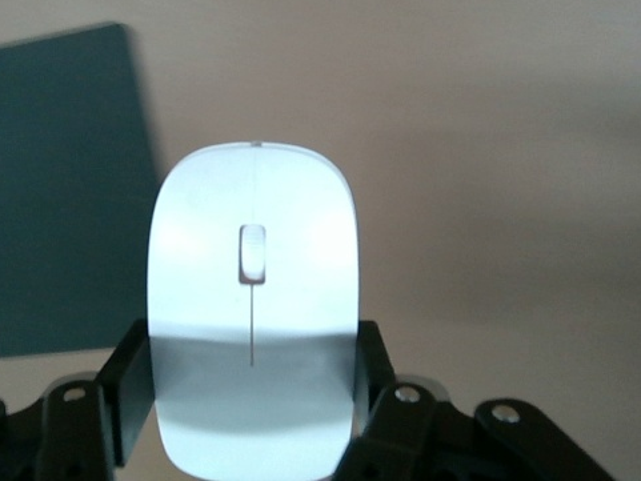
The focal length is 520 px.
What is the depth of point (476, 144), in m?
0.294
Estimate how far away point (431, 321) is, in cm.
31.9
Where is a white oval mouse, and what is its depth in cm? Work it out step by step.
Pixel: (253, 277)
Edges: (148, 311), (357, 311)
Span in the image = 357 - 148 = 209 px
Actual span ≈ 5.9 cm
Depth = focal length * actual span / span in the image = 520 * 5.9 / 209 = 14.7 cm
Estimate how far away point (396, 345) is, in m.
0.325
